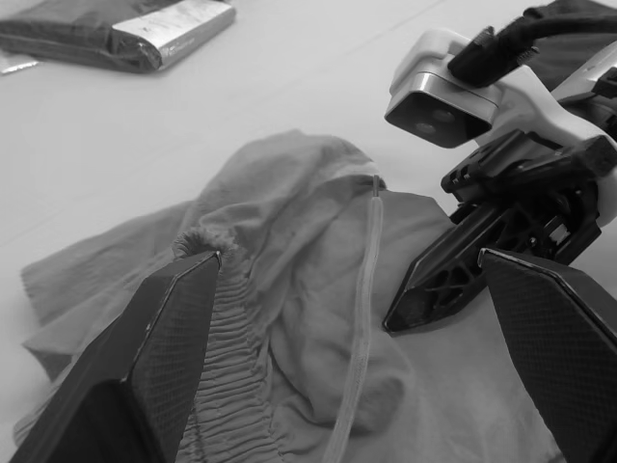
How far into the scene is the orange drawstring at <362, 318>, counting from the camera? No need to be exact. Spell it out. Fifteen centimetres.
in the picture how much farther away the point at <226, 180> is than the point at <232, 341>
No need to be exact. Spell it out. Five centimetres.
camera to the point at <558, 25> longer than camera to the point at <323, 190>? No.
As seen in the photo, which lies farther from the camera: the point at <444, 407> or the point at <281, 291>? The point at <281, 291>.
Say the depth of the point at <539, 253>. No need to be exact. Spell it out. Sixteen centimetres.
